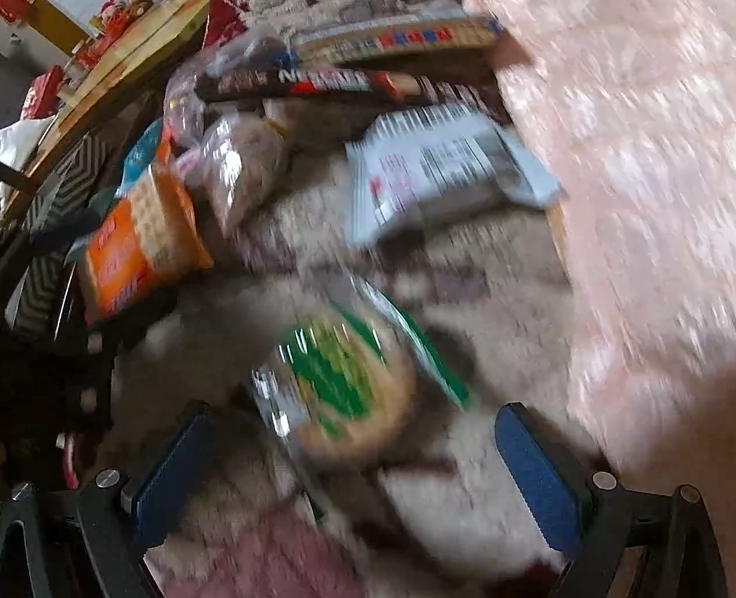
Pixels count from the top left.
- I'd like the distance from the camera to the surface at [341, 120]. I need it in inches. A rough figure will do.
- 6 inches.
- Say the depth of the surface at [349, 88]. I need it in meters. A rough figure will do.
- 0.13 meters.
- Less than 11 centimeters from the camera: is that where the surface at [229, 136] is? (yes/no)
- No.
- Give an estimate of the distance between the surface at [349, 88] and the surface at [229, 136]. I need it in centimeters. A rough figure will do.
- 6 centimeters.
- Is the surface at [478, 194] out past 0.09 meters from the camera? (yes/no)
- Yes.
